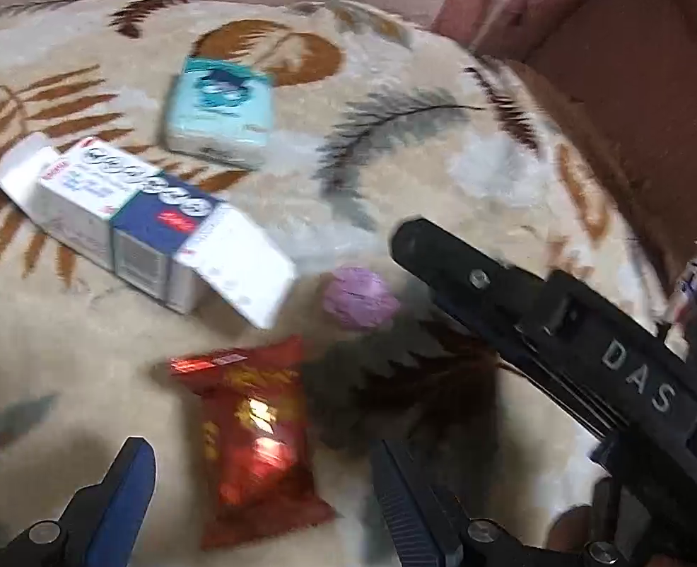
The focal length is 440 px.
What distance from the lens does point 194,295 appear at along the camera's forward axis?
152 millimetres

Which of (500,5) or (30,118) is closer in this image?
(30,118)

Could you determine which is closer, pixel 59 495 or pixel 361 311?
pixel 59 495

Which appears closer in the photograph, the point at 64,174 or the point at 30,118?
the point at 64,174

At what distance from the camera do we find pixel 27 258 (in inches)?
5.70

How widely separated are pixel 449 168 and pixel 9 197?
0.914 feet

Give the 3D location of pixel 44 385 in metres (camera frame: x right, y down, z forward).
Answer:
(-0.109, 0.035, 0.125)

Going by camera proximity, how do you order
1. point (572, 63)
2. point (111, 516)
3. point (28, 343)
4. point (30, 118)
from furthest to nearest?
point (572, 63)
point (30, 118)
point (28, 343)
point (111, 516)

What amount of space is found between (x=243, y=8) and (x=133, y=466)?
0.409 metres

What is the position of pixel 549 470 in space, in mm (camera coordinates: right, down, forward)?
(117, 98, 208)

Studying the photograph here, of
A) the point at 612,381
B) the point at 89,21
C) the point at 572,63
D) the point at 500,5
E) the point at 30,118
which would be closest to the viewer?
the point at 612,381

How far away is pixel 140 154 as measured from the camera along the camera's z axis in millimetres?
200

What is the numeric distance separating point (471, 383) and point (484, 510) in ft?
0.212

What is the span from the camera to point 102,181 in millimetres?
142

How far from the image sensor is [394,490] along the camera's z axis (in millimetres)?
98

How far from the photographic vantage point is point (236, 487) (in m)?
0.124

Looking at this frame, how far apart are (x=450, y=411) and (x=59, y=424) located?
17.1cm

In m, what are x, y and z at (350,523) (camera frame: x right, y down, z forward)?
(0.004, 0.092, 0.151)

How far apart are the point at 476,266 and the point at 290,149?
0.153 meters

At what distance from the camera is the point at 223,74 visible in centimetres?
22.9

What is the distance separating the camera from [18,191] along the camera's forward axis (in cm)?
14.4

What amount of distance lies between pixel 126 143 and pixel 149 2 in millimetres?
208

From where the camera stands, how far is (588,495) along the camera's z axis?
0.702 ft
